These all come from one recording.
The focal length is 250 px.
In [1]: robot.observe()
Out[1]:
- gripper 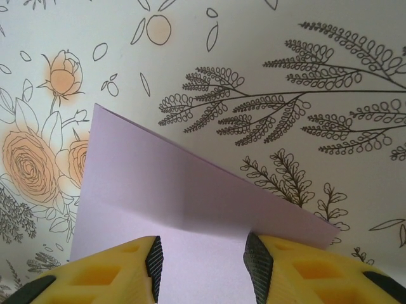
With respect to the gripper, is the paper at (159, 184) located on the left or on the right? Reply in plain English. To line up with the paper at (159, 184), the gripper must shift left.
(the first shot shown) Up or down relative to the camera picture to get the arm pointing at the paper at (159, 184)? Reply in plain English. To aim directly at the paper at (159, 184), the end effector must shift, in its own camera frame, up.
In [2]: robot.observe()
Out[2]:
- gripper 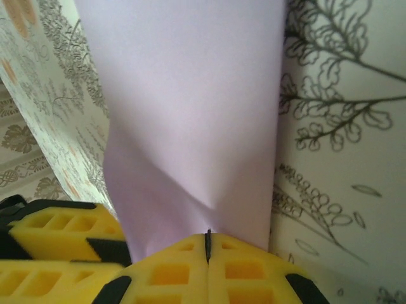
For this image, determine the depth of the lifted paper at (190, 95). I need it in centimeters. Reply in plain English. The photo places the lifted paper at (190, 95) at a depth of 7.2 cm.
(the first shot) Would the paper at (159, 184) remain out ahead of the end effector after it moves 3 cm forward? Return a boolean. False
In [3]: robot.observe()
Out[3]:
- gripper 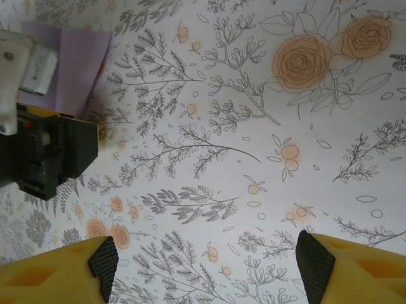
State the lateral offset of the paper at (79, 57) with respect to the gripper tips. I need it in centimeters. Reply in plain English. The horizontal offset in the image from the tool tip to the paper at (79, 57) is 14.9 cm to the left.
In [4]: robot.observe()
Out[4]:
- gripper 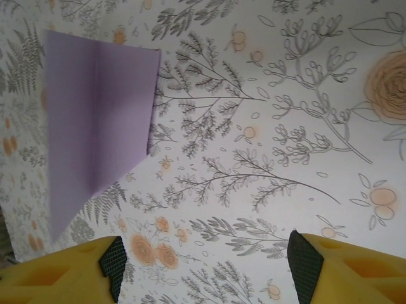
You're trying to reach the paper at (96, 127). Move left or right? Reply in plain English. Relative to my fingers, the paper at (96, 127) is on my left.
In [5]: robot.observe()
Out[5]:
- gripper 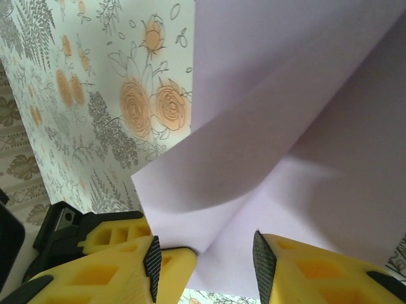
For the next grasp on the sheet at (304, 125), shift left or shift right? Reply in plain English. The sheet at (304, 125) lies to the gripper's right.
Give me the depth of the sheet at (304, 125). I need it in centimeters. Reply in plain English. Seen from the camera, the sheet at (304, 125) lies at a depth of 8.7 cm.
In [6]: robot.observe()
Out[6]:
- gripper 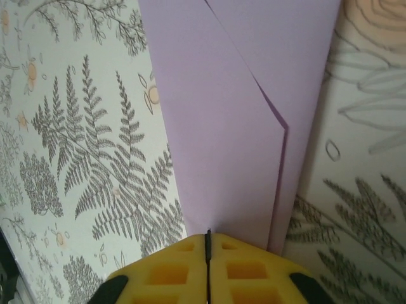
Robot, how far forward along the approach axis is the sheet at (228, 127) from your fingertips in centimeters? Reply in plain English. The axial distance from the jaws to the sheet at (228, 127) is 0.9 cm.
